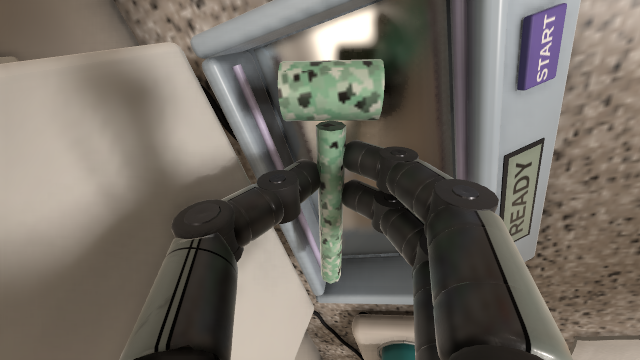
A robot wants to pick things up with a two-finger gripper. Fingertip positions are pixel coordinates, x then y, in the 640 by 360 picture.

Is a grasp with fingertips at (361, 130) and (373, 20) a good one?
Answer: Yes

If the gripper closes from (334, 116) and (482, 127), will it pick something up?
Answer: No

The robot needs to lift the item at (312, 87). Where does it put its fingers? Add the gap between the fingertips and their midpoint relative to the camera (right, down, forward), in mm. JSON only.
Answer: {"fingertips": [[337, 126], [340, 26]], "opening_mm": 44, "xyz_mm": [9, -47, 114]}

